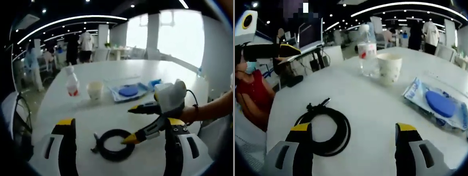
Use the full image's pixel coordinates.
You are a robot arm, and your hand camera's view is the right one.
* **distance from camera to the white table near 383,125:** 5.1 inches
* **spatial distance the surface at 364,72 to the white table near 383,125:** 7.9 inches
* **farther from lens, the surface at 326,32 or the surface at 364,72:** the surface at 326,32
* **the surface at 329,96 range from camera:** 9.0 inches
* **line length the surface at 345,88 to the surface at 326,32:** 198.5 inches
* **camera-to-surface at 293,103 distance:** 8.9 inches
